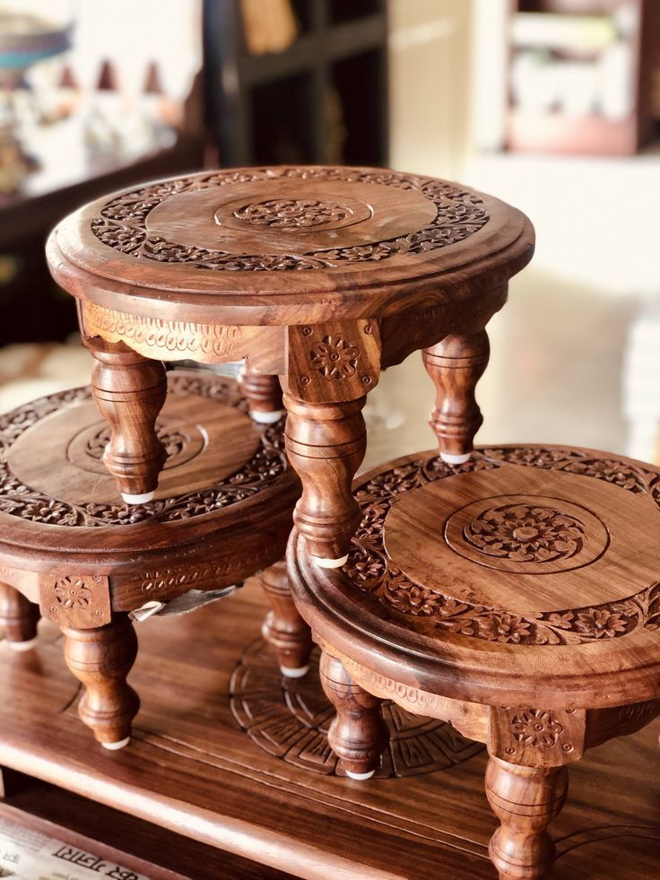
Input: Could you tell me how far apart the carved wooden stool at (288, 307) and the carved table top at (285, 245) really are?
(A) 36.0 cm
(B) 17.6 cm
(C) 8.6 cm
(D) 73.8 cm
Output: C
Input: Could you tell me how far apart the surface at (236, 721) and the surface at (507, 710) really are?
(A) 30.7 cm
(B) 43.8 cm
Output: A
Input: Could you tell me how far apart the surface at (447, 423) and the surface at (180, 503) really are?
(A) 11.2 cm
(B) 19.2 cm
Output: B
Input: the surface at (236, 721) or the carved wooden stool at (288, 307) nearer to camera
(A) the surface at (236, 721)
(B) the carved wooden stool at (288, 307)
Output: B
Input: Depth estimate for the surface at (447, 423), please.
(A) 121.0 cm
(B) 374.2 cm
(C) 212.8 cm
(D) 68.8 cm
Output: A
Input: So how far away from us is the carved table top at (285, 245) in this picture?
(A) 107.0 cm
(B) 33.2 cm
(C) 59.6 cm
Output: A
